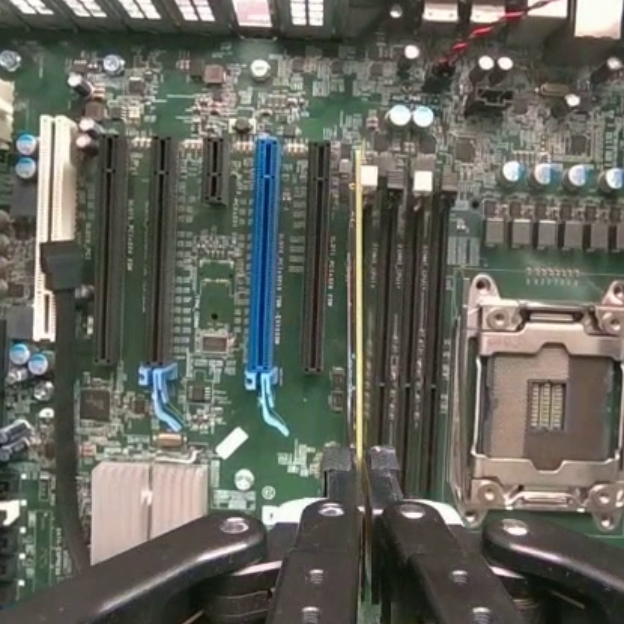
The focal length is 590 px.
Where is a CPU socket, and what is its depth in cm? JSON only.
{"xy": [545, 423], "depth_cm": 23.7}
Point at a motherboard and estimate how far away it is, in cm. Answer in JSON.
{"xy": [241, 185], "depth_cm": 23.8}
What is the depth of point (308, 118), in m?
0.237
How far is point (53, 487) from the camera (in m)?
0.241
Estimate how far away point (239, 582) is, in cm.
9.3
